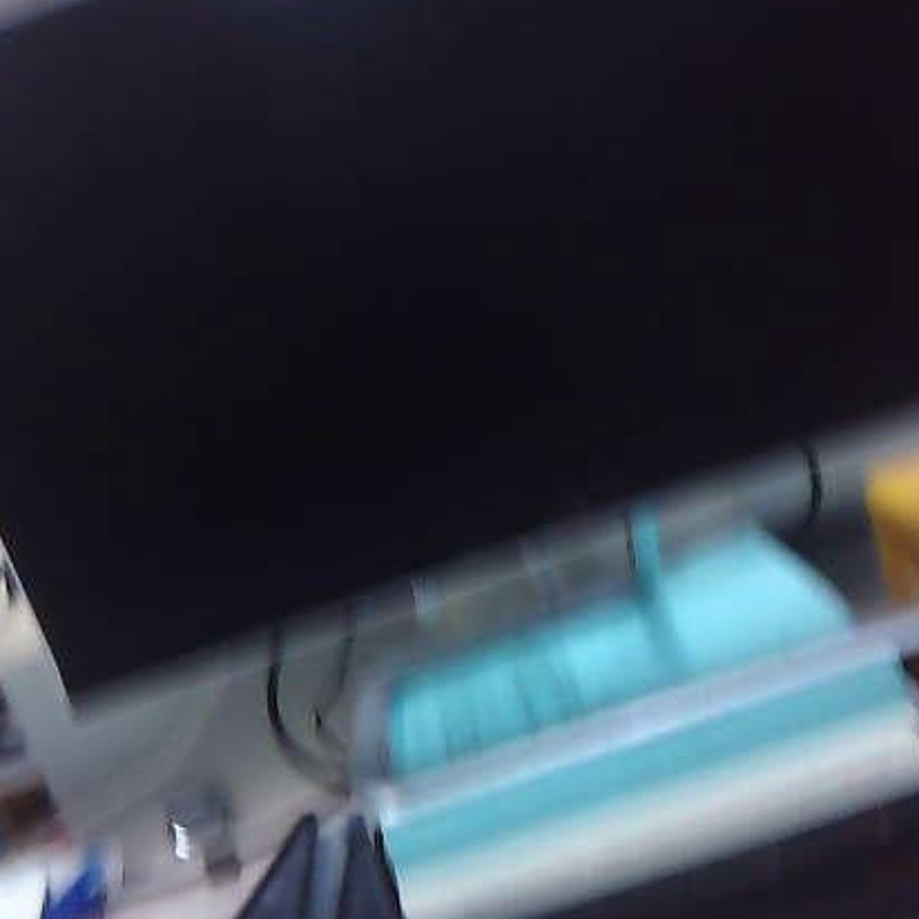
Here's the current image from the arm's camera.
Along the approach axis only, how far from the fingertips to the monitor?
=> About 380 millimeters, forward only.
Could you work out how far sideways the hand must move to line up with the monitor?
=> Close to 5 millimeters right.
